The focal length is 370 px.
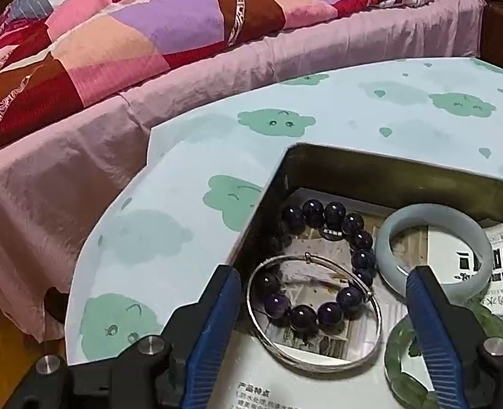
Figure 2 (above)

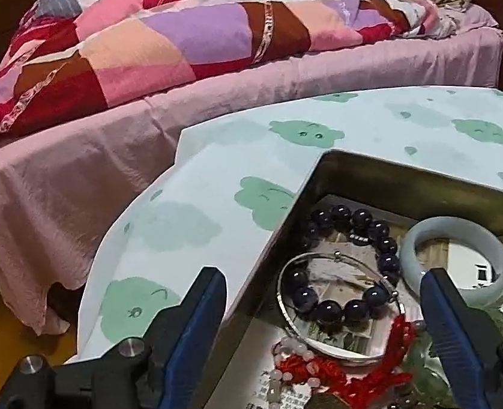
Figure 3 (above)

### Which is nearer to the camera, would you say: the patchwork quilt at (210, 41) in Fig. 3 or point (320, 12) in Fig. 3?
The patchwork quilt at (210, 41) in Fig. 3

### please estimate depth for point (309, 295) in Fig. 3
About 18.4 cm

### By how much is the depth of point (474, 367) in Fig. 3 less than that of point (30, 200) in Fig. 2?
58.3 cm

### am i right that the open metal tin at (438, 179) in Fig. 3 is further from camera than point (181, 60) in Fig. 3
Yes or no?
No

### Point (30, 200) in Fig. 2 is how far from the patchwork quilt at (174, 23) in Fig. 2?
About 48.6 cm

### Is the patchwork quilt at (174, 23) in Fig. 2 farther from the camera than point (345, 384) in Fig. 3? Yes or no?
Yes

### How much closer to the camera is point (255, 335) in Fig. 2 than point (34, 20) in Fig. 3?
104.4 cm

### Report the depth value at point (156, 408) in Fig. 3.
About 6.9 cm

